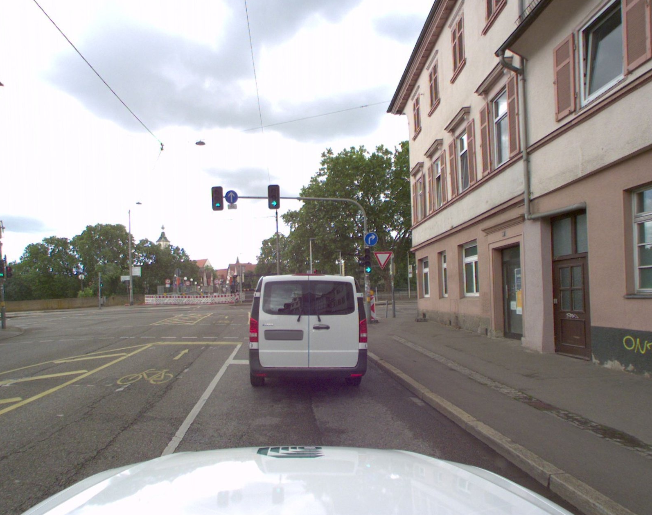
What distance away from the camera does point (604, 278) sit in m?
7.88

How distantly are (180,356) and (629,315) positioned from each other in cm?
895

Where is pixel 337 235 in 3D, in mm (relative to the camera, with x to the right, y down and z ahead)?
(851, -2157, 42991)

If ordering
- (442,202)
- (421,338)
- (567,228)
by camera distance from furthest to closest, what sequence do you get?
1. (442,202)
2. (421,338)
3. (567,228)

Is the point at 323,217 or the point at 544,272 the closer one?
the point at 544,272

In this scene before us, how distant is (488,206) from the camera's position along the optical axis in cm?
1223

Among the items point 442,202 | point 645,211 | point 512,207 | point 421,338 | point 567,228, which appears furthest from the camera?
point 442,202

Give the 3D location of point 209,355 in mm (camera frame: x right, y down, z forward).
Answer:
(-2951, 2411, 9467)

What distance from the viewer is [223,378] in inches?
273

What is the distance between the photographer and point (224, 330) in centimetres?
1463

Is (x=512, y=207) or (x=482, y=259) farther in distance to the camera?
(x=482, y=259)

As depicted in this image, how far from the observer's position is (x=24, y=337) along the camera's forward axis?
44.7 feet

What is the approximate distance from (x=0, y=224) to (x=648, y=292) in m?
33.4

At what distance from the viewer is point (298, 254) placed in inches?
1927

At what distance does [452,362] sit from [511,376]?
148 cm

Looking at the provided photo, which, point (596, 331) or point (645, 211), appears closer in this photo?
point (645, 211)

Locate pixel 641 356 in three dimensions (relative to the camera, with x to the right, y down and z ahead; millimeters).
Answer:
(5124, 1647, 7024)

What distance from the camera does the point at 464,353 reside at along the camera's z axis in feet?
31.1

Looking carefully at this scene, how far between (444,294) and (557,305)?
7.17 m

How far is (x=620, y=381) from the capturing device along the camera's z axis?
6551 millimetres

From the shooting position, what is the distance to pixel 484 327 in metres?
12.5

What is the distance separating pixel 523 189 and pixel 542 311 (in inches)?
116

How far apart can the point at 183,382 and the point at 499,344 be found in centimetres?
790
